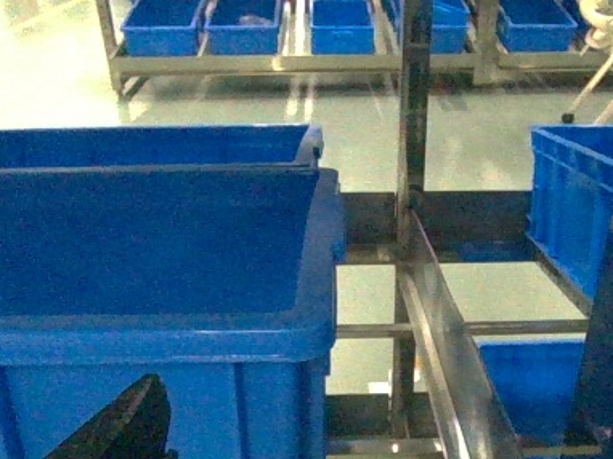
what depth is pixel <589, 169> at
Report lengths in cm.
69.7 cm
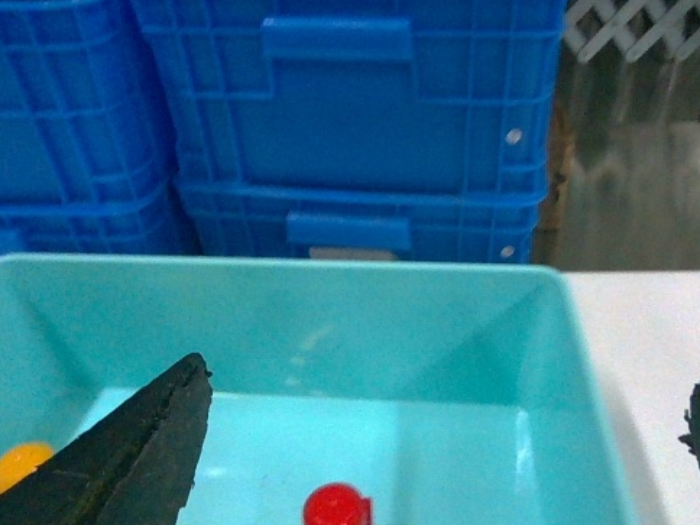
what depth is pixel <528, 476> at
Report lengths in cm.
31.3 cm
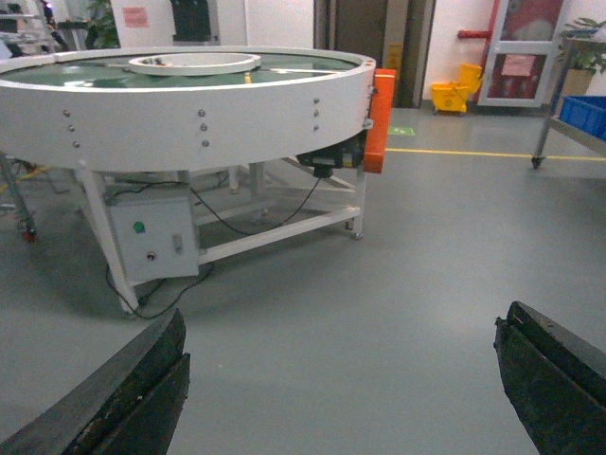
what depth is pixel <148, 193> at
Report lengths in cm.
133.7 cm
